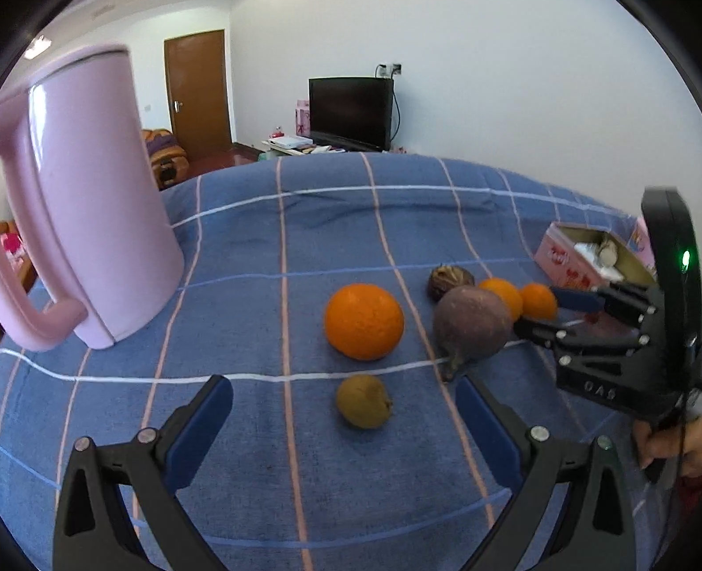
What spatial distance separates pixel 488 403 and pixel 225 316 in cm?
16.9

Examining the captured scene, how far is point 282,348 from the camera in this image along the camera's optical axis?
159mm

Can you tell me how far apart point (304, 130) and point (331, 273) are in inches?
84.52

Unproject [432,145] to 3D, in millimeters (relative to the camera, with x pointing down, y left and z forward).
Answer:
(-774, -452, 1305)

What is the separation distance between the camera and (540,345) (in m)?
0.154

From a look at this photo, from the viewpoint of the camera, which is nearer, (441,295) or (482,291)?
(482,291)

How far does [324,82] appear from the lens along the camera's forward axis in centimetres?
144.9

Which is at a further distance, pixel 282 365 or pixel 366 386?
pixel 282 365

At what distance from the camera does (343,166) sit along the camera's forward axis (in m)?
0.258

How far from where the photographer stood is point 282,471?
10.4cm

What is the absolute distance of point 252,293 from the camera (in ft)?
0.635

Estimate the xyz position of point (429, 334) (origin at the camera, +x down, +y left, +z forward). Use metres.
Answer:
(0.033, -0.053, 0.176)

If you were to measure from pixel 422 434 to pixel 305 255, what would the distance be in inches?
6.47

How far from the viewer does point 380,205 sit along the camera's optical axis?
0.254 m

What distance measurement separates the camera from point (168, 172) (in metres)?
2.220

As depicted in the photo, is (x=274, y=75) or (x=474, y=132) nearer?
(x=474, y=132)

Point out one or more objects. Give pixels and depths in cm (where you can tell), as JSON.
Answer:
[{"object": "tall pink kettle", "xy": [94, 218]}, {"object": "small green-brown fruit", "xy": [363, 400], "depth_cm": 12.0}, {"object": "dark brown fruit", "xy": [451, 281]}, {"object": "purple round fruit", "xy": [472, 327], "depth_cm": 13.5}]

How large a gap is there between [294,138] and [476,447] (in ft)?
7.247
